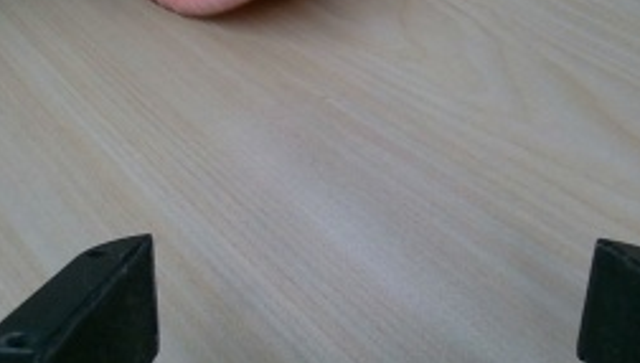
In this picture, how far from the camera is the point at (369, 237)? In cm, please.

14.2 cm

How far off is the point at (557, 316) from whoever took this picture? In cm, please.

12.7 cm

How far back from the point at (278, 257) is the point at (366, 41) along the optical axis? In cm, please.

4.6 cm

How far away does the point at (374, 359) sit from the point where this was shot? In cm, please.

12.3 cm

